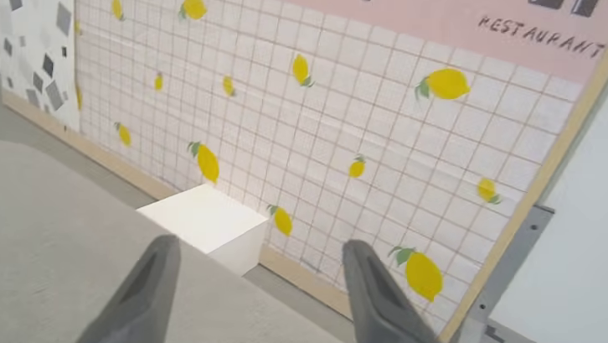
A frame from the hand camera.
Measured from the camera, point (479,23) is 71.9 cm away.
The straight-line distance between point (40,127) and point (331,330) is 134.0 cm.
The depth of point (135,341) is 7.4 cm.
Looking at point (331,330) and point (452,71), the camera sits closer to point (452,71).
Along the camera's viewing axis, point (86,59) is 124.2 cm out.
